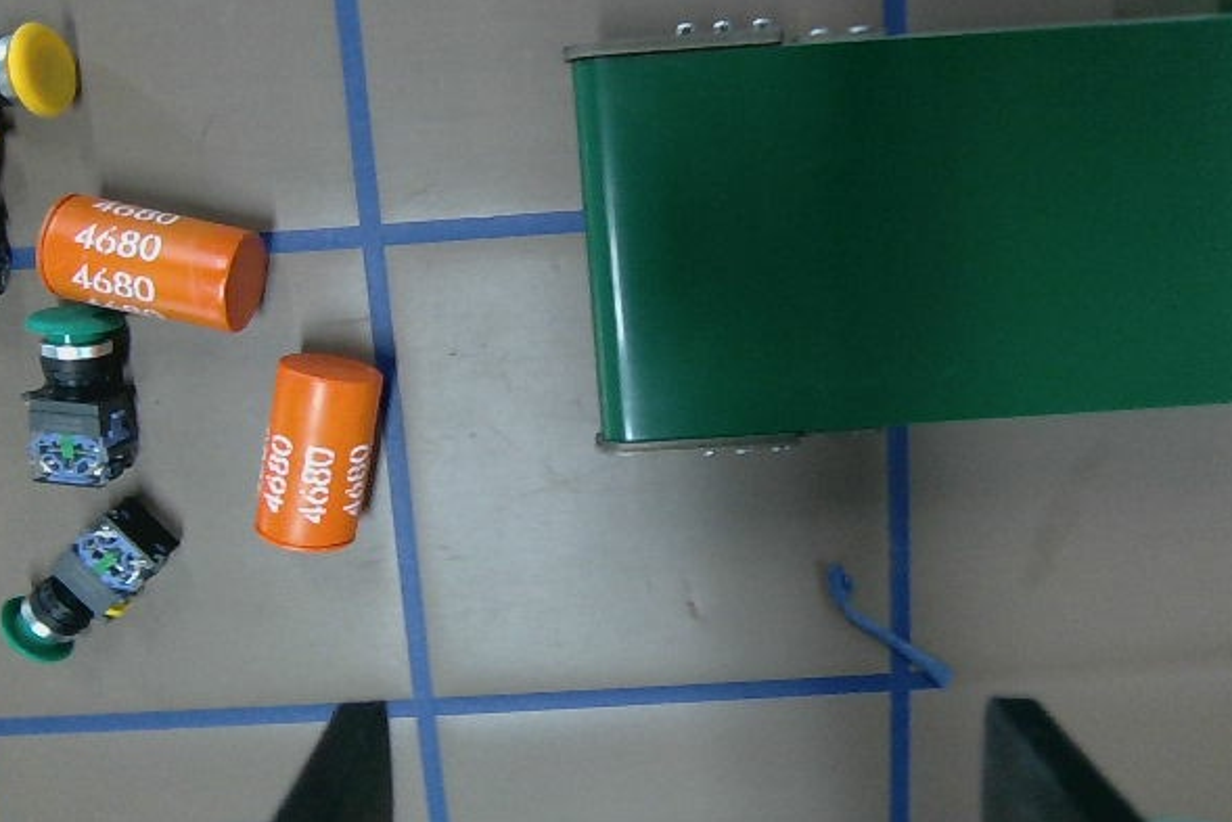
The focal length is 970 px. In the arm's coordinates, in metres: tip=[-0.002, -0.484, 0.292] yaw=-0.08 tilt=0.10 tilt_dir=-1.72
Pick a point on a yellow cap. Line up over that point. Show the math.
Yellow cap: at (36, 61)
Spot straight below the gripper: (651, 390)
Offset right in the picture ≈ -0.256 m
Offset up in the picture ≈ 0.133 m
Picture right, in the arm's axes = (cos(yaw), sin(yaw)) = (cos(-0.08), sin(-0.08)) = (0.997, -0.080)
Picture up, in the arm's axes = (-sin(yaw), cos(yaw)) = (0.080, 0.997)
Move = offset right * picture right + offset up * picture up = -0.256 * (0.997, -0.080) + 0.133 * (0.080, 0.997) = (-0.245, 0.153) m
New position = tip + move = (-0.002, -0.484) + (-0.245, 0.153) = (-0.247, -0.331) m
Distance to move = sqrt((-0.245)^2 + 0.153^2) = 0.289 m
Lined up before the move (within 0.02 m)? 0.289 >= 0.02, so no
